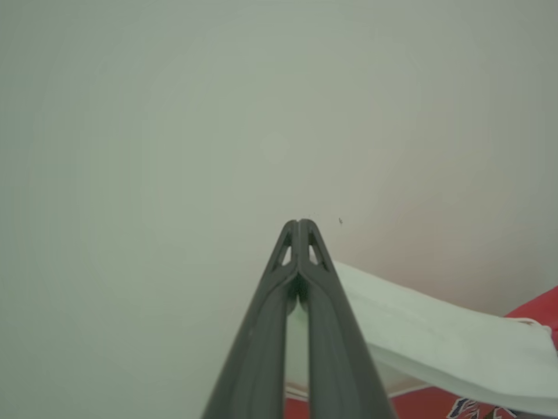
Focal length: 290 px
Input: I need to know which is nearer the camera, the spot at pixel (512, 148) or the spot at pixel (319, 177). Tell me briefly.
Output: The spot at pixel (319, 177) is closer to the camera.
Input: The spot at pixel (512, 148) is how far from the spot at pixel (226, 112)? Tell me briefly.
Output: My estimate is 40.3 cm.
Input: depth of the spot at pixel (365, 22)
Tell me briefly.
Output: The camera is 32.2 cm from the spot at pixel (365, 22).
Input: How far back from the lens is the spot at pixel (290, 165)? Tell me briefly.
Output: It's 31.3 cm away.
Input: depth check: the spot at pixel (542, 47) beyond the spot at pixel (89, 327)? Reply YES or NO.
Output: YES
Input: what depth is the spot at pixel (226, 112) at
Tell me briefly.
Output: The spot at pixel (226, 112) sits about 29.2 cm away.
